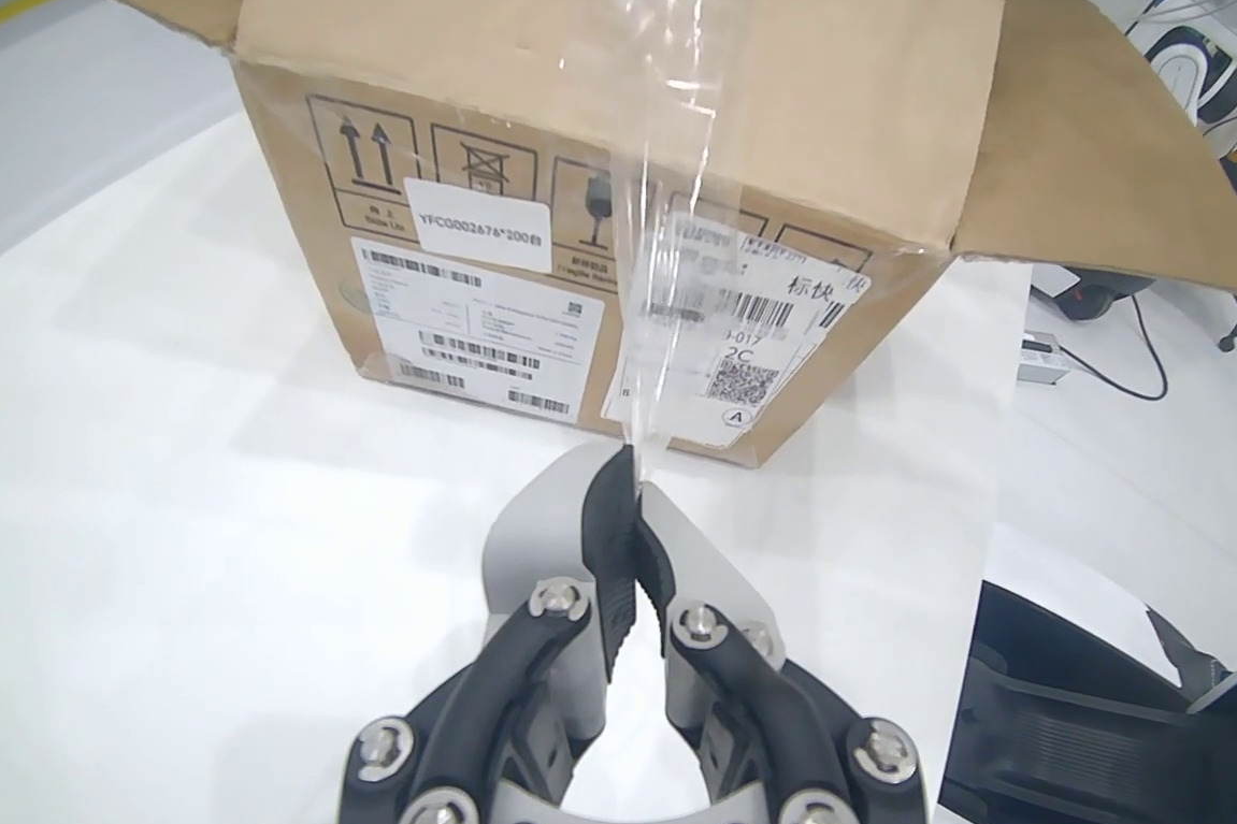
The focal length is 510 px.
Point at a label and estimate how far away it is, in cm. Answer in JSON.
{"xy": [472, 332], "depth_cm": 23.2}
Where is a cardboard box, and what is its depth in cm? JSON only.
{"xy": [935, 107], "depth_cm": 15.8}
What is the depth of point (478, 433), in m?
0.282
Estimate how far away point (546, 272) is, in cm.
19.5
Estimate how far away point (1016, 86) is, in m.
0.191
